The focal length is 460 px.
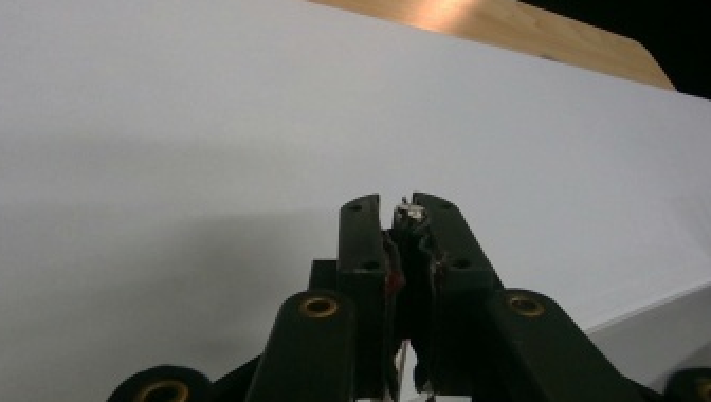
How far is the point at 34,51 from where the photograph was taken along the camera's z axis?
0.126 metres

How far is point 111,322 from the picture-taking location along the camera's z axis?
102 mm

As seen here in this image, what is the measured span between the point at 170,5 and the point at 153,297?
0.105 m

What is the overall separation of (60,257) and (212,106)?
0.065m

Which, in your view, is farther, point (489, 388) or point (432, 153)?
point (432, 153)

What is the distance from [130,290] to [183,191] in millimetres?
32

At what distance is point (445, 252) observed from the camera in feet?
0.272

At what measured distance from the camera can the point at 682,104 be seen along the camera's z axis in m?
0.423

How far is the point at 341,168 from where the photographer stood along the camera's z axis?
0.534 ft

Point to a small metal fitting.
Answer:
(413, 214)

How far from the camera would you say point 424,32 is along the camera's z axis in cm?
24.3

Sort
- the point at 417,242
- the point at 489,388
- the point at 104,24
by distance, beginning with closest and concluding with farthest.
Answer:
the point at 489,388, the point at 417,242, the point at 104,24

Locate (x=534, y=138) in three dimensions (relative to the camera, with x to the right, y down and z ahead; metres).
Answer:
(0.095, -0.033, 0.246)

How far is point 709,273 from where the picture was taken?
27.5 centimetres

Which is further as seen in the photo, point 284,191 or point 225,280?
point 284,191

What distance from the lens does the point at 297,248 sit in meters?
0.137

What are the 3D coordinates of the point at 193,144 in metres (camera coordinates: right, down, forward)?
(-0.048, -0.017, 0.137)

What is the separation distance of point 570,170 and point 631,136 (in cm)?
10.7
